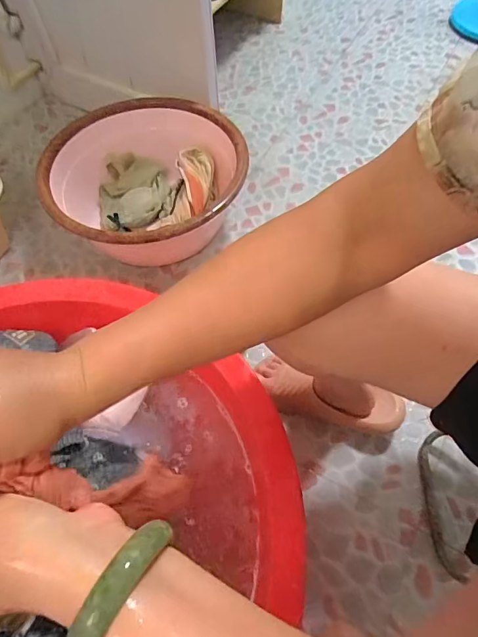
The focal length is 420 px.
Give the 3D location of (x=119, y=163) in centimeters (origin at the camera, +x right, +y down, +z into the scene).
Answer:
(-26.9, -35.1, 93.8)

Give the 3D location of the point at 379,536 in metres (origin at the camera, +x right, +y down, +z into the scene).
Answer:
(0.210, 0.327, 0.622)

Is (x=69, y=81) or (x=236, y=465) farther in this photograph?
(x=69, y=81)

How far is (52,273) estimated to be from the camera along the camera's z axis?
89.6cm

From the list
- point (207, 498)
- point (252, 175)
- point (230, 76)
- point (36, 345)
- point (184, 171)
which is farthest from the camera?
point (230, 76)

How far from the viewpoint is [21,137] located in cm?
114.7

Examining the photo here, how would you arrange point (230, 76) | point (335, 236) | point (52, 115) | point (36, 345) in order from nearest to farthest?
1. point (335, 236)
2. point (36, 345)
3. point (52, 115)
4. point (230, 76)

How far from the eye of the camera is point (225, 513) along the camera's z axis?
55.4cm

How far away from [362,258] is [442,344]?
0.478 feet

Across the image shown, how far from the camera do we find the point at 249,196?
3.258 ft

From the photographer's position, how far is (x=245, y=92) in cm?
121.1

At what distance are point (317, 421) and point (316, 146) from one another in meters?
0.72

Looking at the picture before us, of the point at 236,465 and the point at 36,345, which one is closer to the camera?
the point at 236,465

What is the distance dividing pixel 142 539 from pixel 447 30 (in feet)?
5.57

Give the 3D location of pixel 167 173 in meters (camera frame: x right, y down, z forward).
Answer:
(-0.171, -0.344, 0.986)

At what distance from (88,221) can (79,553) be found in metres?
0.91

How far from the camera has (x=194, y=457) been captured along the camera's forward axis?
0.60 metres

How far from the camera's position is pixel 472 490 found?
64.3 centimetres

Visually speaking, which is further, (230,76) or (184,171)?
(230,76)

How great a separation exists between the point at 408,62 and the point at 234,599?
1.49 m

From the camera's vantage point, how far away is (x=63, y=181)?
0.91 m

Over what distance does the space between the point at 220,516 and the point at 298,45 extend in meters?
1.34

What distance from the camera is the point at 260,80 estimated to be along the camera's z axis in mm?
1226
